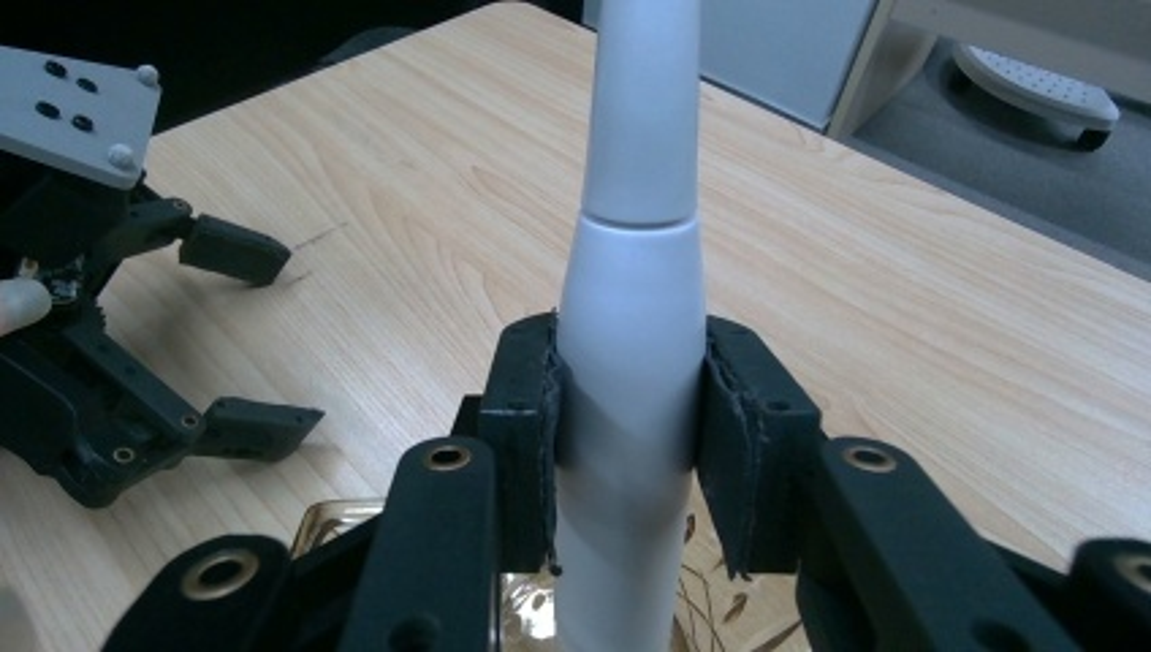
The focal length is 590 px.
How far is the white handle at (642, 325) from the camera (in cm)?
8.8
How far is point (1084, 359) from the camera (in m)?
0.270
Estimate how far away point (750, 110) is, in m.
0.395
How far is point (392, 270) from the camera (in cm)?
29.0
